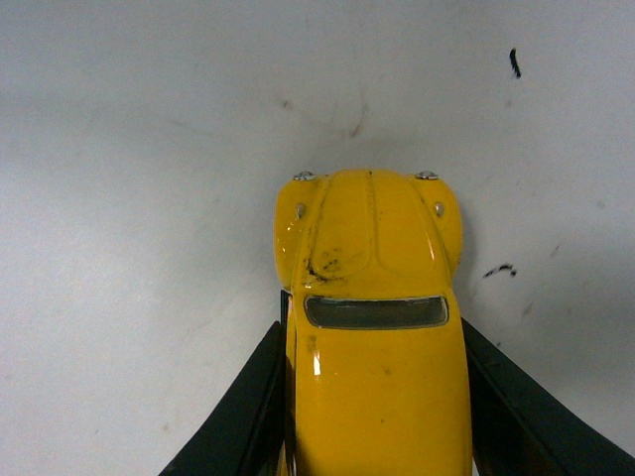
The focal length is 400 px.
Input: Depth to the point at x=527, y=112, please. [inches]
Output: 4.8 inches
Input: how far away is the point at x=214, y=194 from the camera in this shot
[inches]
Output: 4.5 inches
Input: Am I right that the point at x=361, y=313 is closer to the camera than the point at x=423, y=145, or not?
Output: yes
Input: Please identify which of the point at x=497, y=421 and the point at x=273, y=142 is nearest the camera.
Output: the point at x=497, y=421
Input: depth from camera for the point at x=565, y=129
[inches]
Output: 4.8 inches
